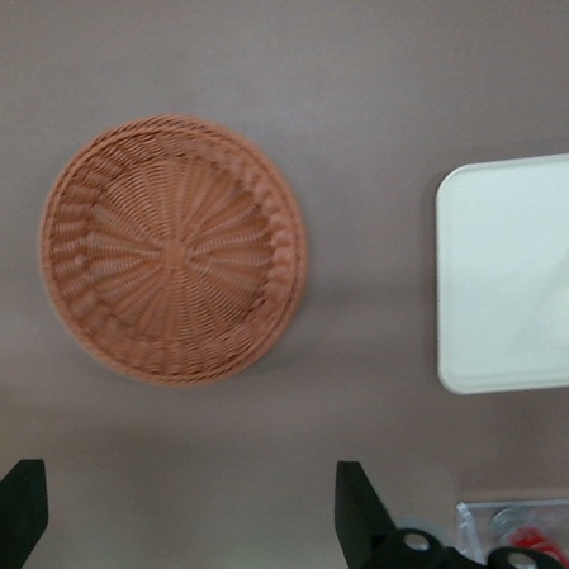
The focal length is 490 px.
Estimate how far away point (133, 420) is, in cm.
64.3
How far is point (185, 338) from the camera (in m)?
0.594
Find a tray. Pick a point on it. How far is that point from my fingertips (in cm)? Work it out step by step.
Where the fingertips would meet: pixel (195, 468), depth ≈ 16.3 cm
Tray: pixel (513, 280), depth ≈ 56.2 cm
Forward = object depth − fingertip depth = 56.2 − 16.3 = 39.9 cm
Right of the fingertips ≈ 33.7 cm
Down from the fingertips ≈ -8.7 cm
Total distance = √(forward² + right² + down²) = √(39.9² + 33.7² + (-8.7)²) = 52.9 cm
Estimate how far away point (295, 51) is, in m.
0.522
